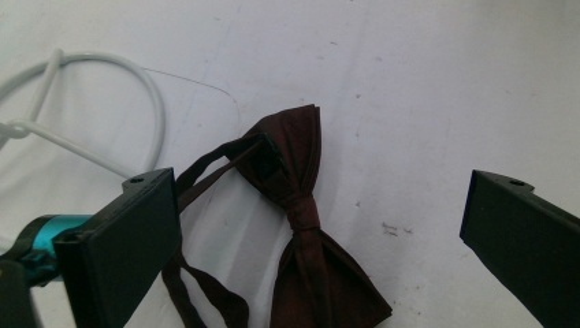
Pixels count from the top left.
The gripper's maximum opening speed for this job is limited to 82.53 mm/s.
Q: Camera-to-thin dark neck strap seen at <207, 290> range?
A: Approx. 15.2 cm.
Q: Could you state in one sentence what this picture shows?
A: The picture shows a dark bow tie on a pale surface, viewed from between the black jaws of a gripper.
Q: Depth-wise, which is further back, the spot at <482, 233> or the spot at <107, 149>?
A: The spot at <107, 149>.
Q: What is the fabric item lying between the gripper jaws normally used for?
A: Formal wear around the neck
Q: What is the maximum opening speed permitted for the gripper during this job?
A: The maximum permitted opening speed is 82.53 mm/s.
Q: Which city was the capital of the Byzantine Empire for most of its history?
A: Constantinople was the capital of the Byzantine Empire for most of its history.
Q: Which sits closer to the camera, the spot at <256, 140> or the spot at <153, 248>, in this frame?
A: The spot at <153, 248>.
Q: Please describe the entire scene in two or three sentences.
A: A dark maroon bow tie with a thin dark strap lies on a whitish surface marked with a few small scuffs. Black gripper jaws extend into view from the left and right sides, with a teal part visible near the left one. A white looped cable or cord-like object lies at the upper left.
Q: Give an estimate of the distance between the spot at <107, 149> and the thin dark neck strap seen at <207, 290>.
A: Approx. 11.0 cm.
